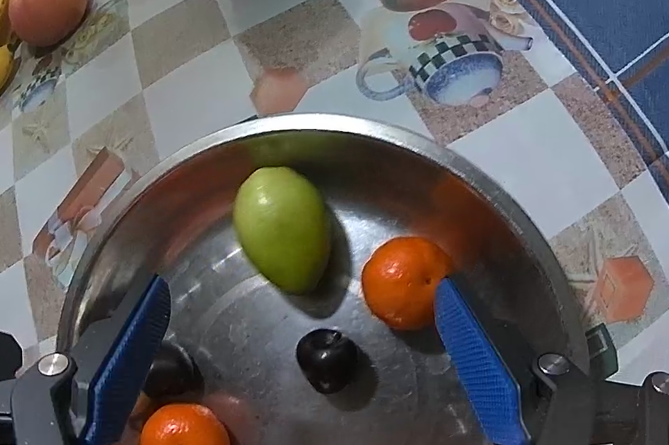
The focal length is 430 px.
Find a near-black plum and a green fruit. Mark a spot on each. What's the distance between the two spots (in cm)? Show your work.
Near-black plum: pixel (327, 360), depth ≈ 15.2 cm
Green fruit: pixel (282, 228), depth ≈ 16.8 cm
Difference in the image plane ≈ 5.3 cm
Depth difference = 16.8 − 15.2 = 1.6 cm
Distance = √(difference in the image plane² + depth difference²) = √(5.3² + 1.6²) = 5.5 cm
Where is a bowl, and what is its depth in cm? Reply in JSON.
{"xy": [522, 238], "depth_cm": 13.7}
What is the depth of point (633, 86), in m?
0.17
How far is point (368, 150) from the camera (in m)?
0.17
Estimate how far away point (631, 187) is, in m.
0.15
